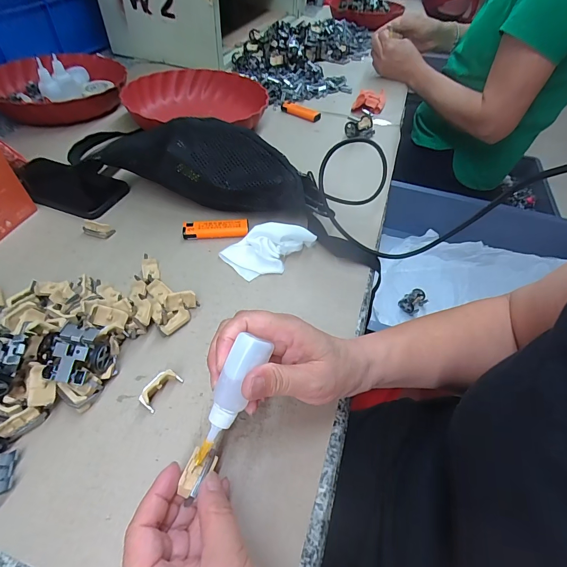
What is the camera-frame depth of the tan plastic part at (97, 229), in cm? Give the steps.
Edge pixels: (82, 226), (114, 233)
True size across the line of sight: about 4.1 cm
Apparent size = sqrt((114 - 82)^2 + (233 - 226)^2) = 33 px
Focal length: about 350 px
Depth = focal length * true size / apparent size = 350 * 4.1 / 33 = 43.5 cm
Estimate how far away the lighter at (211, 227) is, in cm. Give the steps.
Edge pixels: (182, 231), (248, 227)
True size across the line of sight: about 8.4 cm
Apparent size = sqrt((248 - 182)^2 + (231 - 227)^2) = 66 px
Depth = focal length * true size / apparent size = 350 * 8.4 / 66 = 44.5 cm
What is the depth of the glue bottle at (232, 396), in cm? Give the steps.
Edge pixels: (259, 338), (208, 440)
True size across the line of sight: about 7.5 cm
Apparent size = sqrt((259 - 208)^2 + (440 - 338)^2) = 114 px
Depth = focal length * true size / apparent size = 350 * 7.5 / 114 = 23.0 cm
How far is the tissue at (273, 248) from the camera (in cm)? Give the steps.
Edge pixels: (238, 274), (303, 226)
True size across the line of sight: about 9.3 cm
Apparent size = sqrt((303 - 238)^2 + (274 - 226)^2) = 81 px
Depth = focal length * true size / apparent size = 350 * 9.3 / 81 = 40.2 cm
